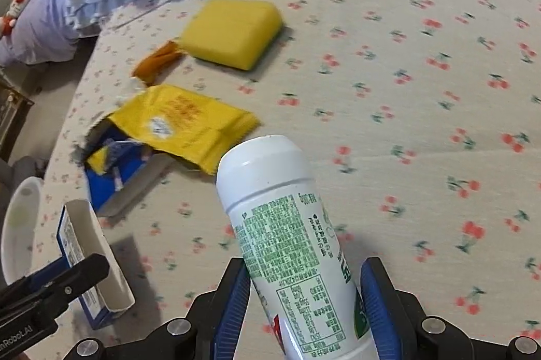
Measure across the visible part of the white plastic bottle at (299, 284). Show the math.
Actual span ≈ 3.2 cm
Opposite edges: (260, 300), (347, 266)
Span in the image = √((347 − 260)² + (300 − 266)²) = 93 px
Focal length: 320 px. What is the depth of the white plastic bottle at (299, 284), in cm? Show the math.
Depth = focal length × actual span / span in the image = 320 × 3.2 / 93 = 11.0 cm
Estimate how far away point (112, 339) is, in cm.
21.7
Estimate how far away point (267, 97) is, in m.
0.238
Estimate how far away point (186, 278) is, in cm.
21.2
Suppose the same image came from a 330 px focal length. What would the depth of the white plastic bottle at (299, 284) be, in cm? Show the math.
Depth = focal length × actual span / span in the image = 330 × 3.2 / 93 = 11.4 cm
